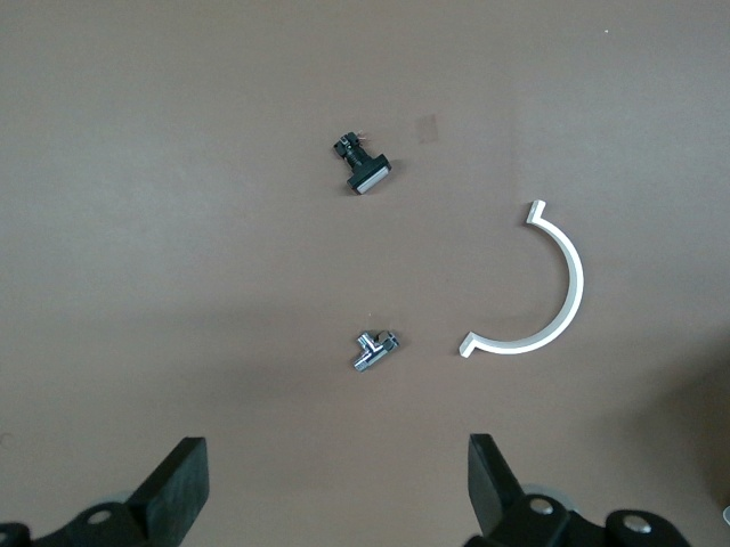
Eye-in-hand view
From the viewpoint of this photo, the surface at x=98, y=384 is 57.1 centimeters away.
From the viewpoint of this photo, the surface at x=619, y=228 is 49.1 centimeters away.
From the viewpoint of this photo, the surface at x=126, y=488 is 58.8 centimeters away.
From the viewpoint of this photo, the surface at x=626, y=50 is 46.8 centimeters away.
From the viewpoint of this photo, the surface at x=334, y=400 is 54.6 centimeters away.
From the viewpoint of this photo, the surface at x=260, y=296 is 53.7 centimeters away.
